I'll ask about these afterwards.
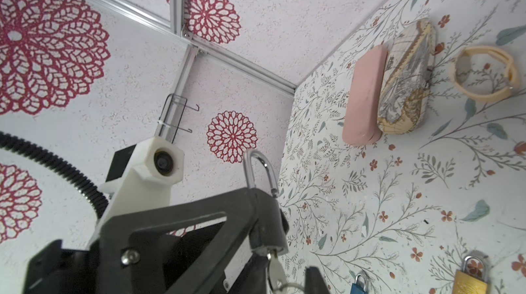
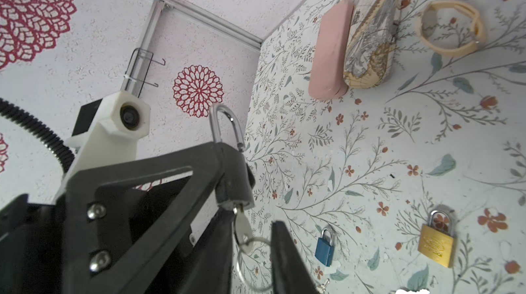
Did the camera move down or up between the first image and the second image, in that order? down
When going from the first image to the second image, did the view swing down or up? down
